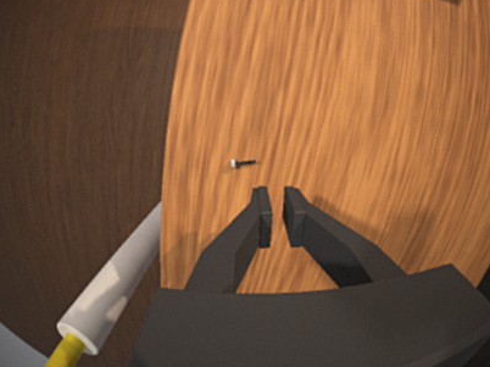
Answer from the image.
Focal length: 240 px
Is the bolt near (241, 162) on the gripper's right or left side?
left
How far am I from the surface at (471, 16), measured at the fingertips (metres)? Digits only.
0.298
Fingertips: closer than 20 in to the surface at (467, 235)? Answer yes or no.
Yes
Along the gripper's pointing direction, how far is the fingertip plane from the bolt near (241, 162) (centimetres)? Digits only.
4.6
